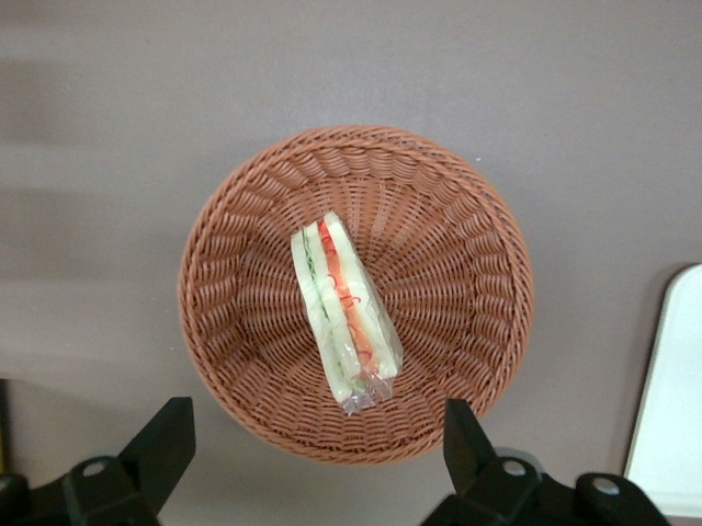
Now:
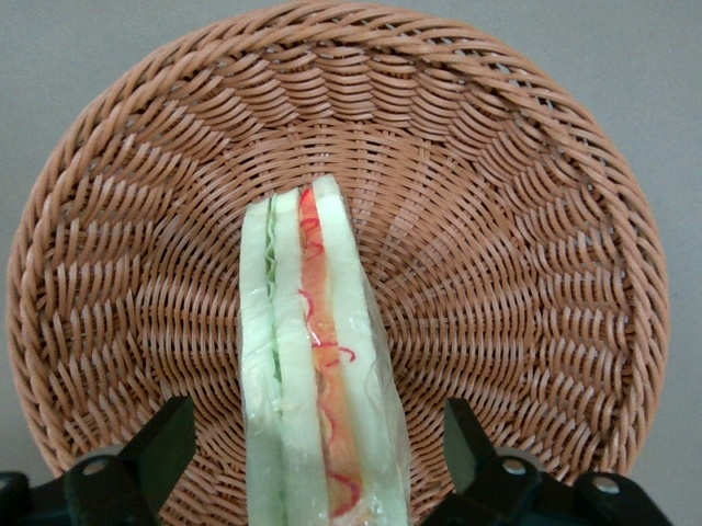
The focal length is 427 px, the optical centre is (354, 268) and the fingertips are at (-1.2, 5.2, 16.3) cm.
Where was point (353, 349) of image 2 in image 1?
[359, 296]
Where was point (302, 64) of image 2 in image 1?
[306, 159]
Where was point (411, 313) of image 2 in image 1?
[393, 277]
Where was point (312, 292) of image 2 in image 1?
[334, 274]
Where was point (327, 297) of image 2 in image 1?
[342, 275]
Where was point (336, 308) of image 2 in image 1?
[347, 279]
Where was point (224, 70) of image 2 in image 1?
[269, 171]
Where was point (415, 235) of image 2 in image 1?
[386, 233]
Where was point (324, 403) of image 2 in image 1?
[349, 322]
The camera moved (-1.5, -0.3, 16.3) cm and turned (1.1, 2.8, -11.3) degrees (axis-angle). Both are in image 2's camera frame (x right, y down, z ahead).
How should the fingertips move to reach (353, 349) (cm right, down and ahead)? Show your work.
In image 1: (359, 296)
Lens distortion: small
Without the rotation = (359, 296) rotated by (-1.1, -2.8, 11.3) degrees = (332, 303)
Shift in y = 303 − 349 = -46 px
Pixels from centre = 303 − 268 = 35 px
Depth = (focal length × move down − pixels from centre × move ahead) / shift = (427 × (-0.3) − 35 × 16.3) / (-46) = (-128.1 − 570.5) / (-46) = -698.6 / (-46) = 15.2 cm
Right of the camera = (x − centre x) × depth / focal length = (353 − 354) × 15.2 / 427 = 0.0 cm
Down from the camera = (y − centre y) × depth / focal length = (349 − 268) × 15.2 / 427 = 2.9 cm
From the fingertips = (right, down, depth) − fingertips = (0.0, 2.9, 15.2) − (-1.2, 5.2, 16.3) = (1.2, -2.3, -1.1) cm
If I closed now, would that point be between the fingertips? no
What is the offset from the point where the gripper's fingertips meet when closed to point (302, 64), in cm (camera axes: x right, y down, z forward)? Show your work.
In image 1: (306, 159)
Lens distortion: small
Without the rotation = (306, 159) rotated by (-1.1, -2.8, 11.3) degrees = (307, 158)
Shift in y = 158 − 64 = 94 px
Pixels from centre = 158 − 268 = -110 px
Depth = (focal length × move down − pixels from centre × move ahead) / shift = (427 × (-0.3) − (-110) × 16.3) / 94 = (-128.1 − (-1793)) / 94 = 1664.9 / 94 = 17.7 cm
Right of the camera ≈ -2.2 cm
Down from the camera ≈ -8.6 cm
From the fingertips = (right, down, depth) − fingertips = (-2.2, -8.6, 17.7) − (-1.2, 5.2, 16.3) = (-1.0, -13.8, 1.4) cm
If I closed now, would that point be between the fingertips? no
